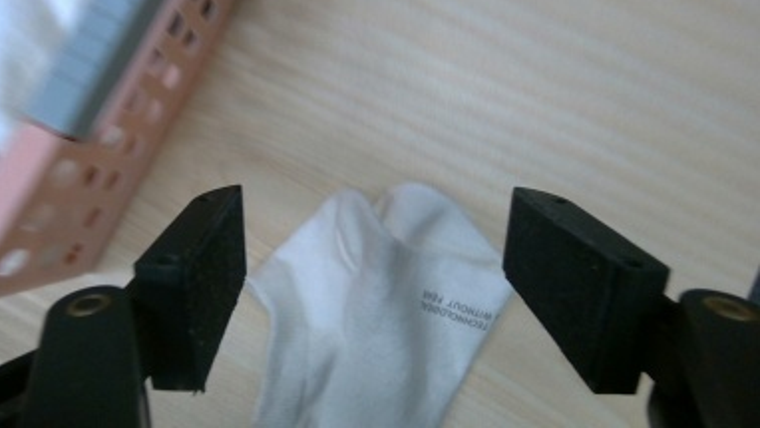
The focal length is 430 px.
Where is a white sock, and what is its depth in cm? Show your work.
Location: (384, 309)
Opposite edges: (263, 305), (504, 305)
Size in the image = 504 − 263 = 241 px
True size ≈ 9.7 cm
Distance from the camera = focal length × true size / size in the image = 430 × 9.7 / 241 = 17.3 cm
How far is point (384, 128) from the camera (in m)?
0.181
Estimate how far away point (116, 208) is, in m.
0.172
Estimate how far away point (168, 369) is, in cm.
7.1
